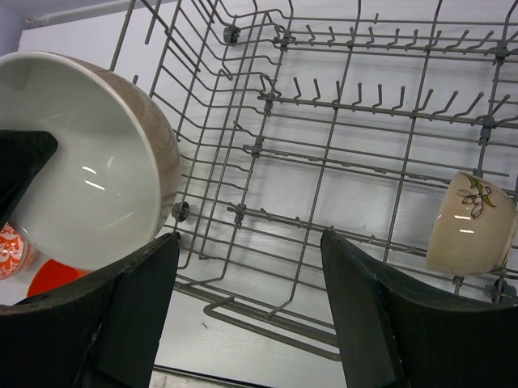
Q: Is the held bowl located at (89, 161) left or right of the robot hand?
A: left
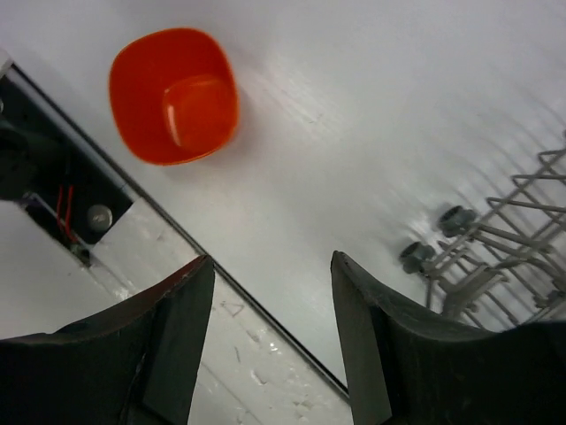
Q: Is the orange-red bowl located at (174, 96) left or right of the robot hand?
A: left
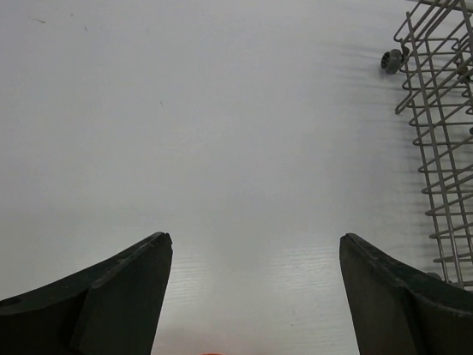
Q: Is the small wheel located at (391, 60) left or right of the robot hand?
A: right
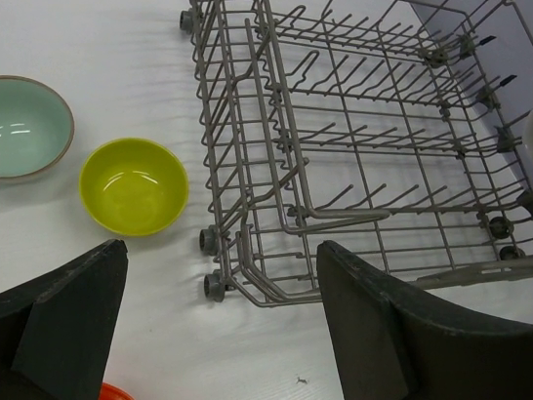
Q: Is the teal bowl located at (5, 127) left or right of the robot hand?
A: left
